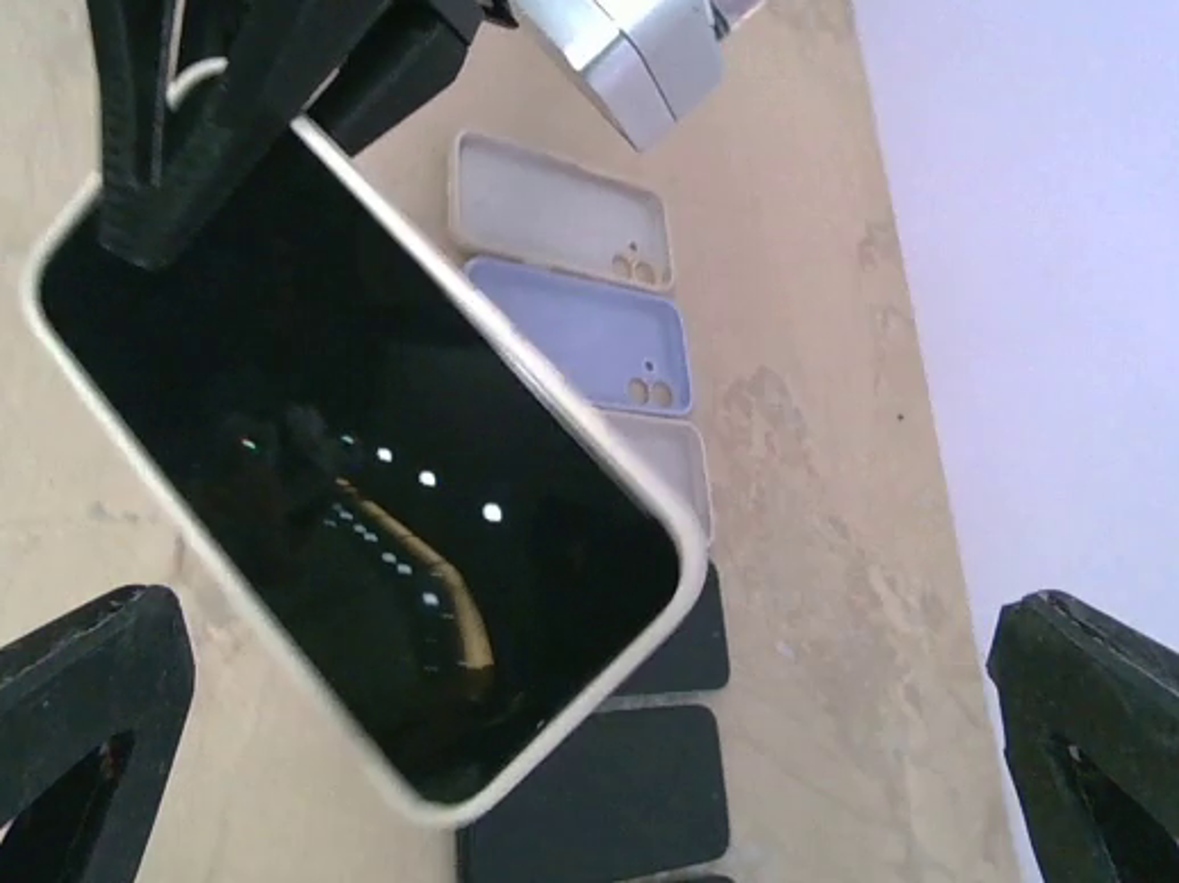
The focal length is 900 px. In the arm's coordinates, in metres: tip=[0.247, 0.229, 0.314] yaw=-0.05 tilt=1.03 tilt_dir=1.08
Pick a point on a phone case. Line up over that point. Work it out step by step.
Phone case: at (524, 205)
Spot straight below the gripper: (311, 680)
Offset right in the picture ≈ 0.163 m
Offset up in the picture ≈ 0.276 m
Picture right, in the arm's axes = (cos(yaw), sin(yaw)) = (cos(-0.05), sin(-0.05)) = (0.999, -0.050)
Picture up, in the arm's axes = (-sin(yaw), cos(yaw)) = (0.050, 0.999)
Move = offset right · picture right + offset up · picture up = 0.163 · (0.999, -0.050) + 0.276 · (0.050, 0.999) = (0.177, 0.268) m
New position = tip + move = (0.247, 0.229) + (0.177, 0.268) = (0.424, 0.497) m
Length of the move = √(0.177² + 0.268²) = 0.321 m
Lined up already (within 0.02 m)? 0.321 ≥ 0.02, so no
